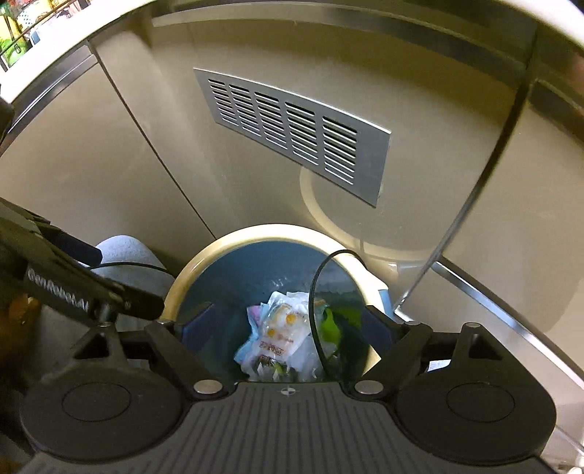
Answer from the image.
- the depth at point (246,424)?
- 44 mm
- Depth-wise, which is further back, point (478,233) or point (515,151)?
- point (478,233)
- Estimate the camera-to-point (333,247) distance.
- 323 mm
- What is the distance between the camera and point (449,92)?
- 99 mm
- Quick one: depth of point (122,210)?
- 405 mm
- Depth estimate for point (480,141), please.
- 104 mm
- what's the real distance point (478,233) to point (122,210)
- 493 mm
